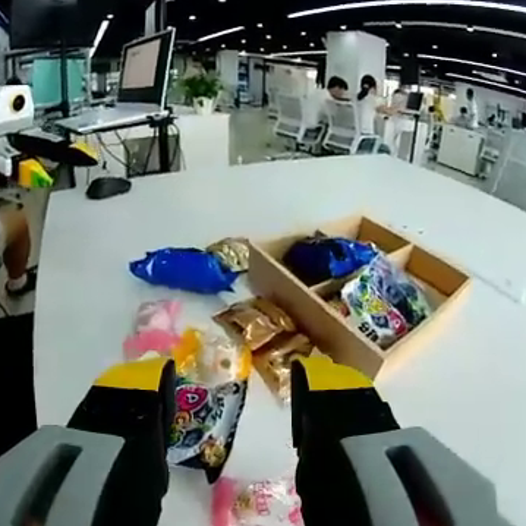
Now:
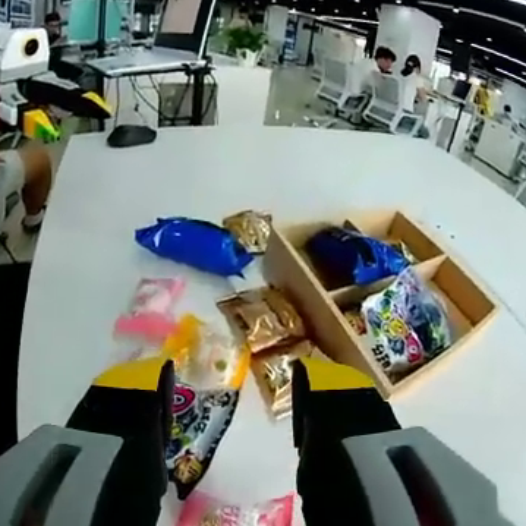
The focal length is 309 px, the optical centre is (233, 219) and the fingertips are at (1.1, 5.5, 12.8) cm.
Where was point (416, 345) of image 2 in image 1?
[399, 318]
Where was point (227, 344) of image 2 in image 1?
[228, 345]
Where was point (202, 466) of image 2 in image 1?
[226, 450]
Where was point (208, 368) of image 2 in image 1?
[215, 368]
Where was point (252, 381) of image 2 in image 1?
[256, 374]
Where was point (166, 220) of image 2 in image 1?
[155, 252]
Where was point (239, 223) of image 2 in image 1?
[221, 249]
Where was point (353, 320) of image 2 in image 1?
[337, 305]
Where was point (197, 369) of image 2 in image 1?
[204, 371]
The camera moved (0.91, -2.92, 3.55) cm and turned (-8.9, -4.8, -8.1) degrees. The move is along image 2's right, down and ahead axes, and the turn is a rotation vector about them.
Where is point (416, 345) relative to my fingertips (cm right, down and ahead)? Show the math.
Match in image 1: (399, 318)
Lens distortion: too large to triangulate
Depth ≈ 21.0 cm
Right of the camera ≈ 15.4 cm
Down from the camera ≈ 10.5 cm
Offset = (right, down, depth) - fingertips = (15.4, 10.5, 21.0) - (1.1, 5.5, 12.8) = (14.3, 5.0, 8.2) cm
Would closing now pinch that exact spot? no
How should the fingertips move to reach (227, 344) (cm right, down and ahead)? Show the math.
Match in image 1: (228, 345)
Lens distortion: small
Corrected for the turn = (228, 345) rotated by (8.9, 4.8, 8.1) degrees = (240, 292)
Parallax in y = 292 - 344 = -52 px
Pixels from centre = 292 - 219 = 73 px
Depth = (focal length × move down - pixels from centre × move ahead) / parallax = (309 × (-2.92) - 73 × 3.55) / (-52) = (-902.28 - 259.15) / (-52) = -1161.43 / (-52) = 22.3 cm
Right of the camera ≈ -0.4 cm
Down from the camera ≈ 9.5 cm
Offset = (right, down, depth) - fingertips = (-0.4, 9.5, 22.3) - (1.1, 5.5, 12.8) = (-1.5, 4.0, 9.5) cm
Would closing now pinch that exact spot? no
